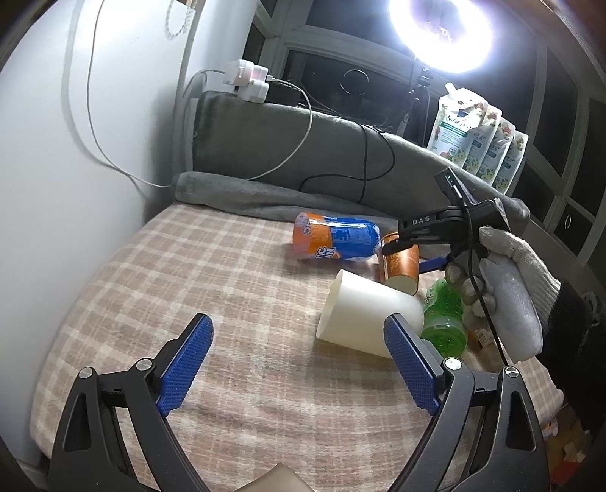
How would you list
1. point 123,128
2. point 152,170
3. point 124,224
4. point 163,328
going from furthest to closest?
point 152,170, point 124,224, point 123,128, point 163,328

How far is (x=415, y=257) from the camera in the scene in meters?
0.309

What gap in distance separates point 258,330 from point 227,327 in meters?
0.031

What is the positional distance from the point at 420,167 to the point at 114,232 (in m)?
0.558

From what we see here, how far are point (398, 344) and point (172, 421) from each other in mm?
173

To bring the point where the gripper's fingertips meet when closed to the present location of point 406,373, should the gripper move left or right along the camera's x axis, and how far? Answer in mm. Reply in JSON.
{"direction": "right", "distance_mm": 46}

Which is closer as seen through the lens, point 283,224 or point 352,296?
point 352,296

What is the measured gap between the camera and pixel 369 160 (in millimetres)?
386

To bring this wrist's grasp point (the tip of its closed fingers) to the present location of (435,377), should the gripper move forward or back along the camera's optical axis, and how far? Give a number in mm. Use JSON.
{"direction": "back", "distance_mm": 68}

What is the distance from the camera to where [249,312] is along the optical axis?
24.1 centimetres

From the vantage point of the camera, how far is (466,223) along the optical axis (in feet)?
0.626

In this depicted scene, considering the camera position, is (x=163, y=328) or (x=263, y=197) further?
(x=263, y=197)

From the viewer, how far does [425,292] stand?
1.133ft

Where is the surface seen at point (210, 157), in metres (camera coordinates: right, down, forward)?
(-0.173, -0.185, 0.406)

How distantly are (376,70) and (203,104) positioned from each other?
96.8 centimetres

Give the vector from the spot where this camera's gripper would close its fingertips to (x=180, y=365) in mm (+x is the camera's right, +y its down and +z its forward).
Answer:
(-45, 9, -56)

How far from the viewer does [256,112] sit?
35.7 cm

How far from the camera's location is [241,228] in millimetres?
369

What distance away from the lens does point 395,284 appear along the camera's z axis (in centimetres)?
29.4

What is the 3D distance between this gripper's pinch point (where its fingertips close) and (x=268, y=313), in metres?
0.125

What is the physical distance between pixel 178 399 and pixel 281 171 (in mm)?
406

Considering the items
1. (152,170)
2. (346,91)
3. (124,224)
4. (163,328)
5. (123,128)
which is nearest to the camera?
(163,328)

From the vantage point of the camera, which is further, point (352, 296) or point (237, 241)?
point (237, 241)

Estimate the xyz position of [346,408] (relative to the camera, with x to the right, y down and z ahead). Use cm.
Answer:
(4.3, 14.2, 17.3)

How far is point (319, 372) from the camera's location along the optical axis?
0.659 ft

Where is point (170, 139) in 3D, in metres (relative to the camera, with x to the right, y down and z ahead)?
(-0.263, -0.232, 0.386)

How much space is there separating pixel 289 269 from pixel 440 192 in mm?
347
